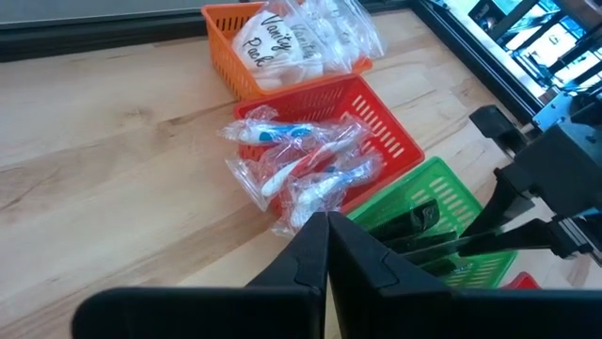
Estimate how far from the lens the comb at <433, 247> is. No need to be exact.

It's 27 centimetres away.

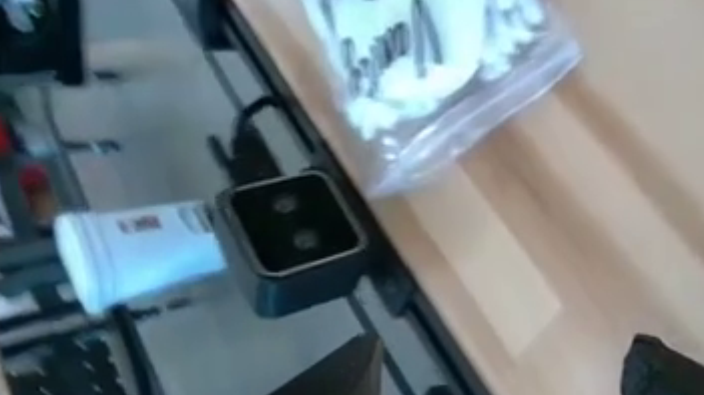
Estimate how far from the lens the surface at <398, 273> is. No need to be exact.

It's 25 centimetres away.

